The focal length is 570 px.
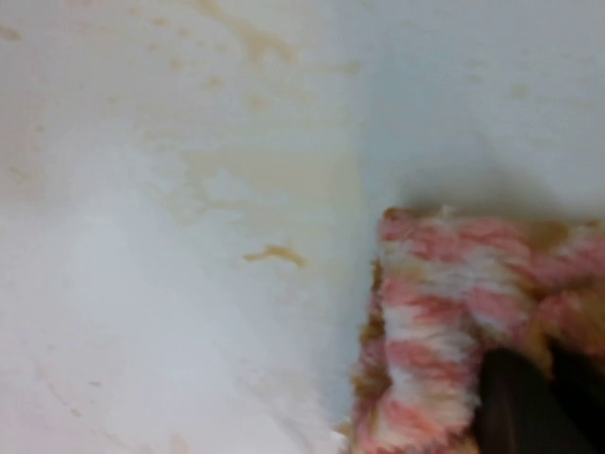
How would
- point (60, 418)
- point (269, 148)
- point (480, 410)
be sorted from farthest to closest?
point (60, 418) → point (269, 148) → point (480, 410)

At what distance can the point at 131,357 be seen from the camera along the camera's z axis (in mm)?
175

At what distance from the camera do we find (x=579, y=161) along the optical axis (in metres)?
0.120

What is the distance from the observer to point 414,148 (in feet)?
0.429

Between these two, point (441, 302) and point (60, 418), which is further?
point (60, 418)

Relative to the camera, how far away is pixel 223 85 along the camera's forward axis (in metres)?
0.144

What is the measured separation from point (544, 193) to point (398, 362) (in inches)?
1.91

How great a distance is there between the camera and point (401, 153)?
13.2 cm

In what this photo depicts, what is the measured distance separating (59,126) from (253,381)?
9.2 centimetres

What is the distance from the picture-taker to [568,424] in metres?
0.084

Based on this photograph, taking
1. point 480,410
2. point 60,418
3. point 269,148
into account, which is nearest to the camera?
point 480,410

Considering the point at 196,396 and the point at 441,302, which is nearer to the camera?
the point at 441,302

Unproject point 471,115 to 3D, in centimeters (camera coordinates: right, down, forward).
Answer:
(3.8, -2.6, 12.5)

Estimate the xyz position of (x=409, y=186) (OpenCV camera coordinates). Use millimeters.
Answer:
(27, -11, 133)

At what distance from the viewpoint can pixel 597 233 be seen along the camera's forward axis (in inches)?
4.54

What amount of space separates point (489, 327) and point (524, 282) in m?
0.012

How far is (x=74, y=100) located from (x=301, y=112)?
0.069 m

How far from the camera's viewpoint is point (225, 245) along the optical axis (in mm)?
154

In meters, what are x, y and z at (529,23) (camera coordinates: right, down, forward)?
(0.048, -0.043, 0.118)

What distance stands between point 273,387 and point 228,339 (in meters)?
0.018

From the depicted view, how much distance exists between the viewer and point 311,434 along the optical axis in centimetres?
15.7

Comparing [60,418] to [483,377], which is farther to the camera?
[60,418]

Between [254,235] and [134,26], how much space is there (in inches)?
2.47
